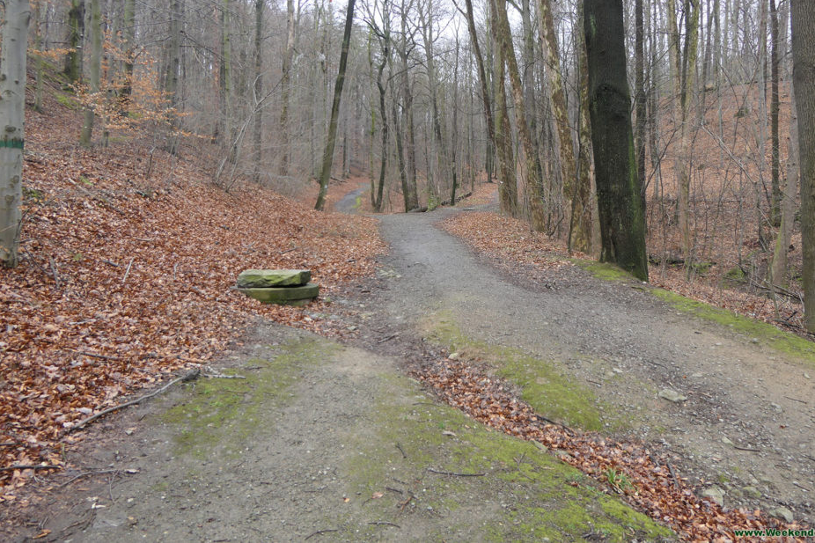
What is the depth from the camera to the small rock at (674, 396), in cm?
490.2
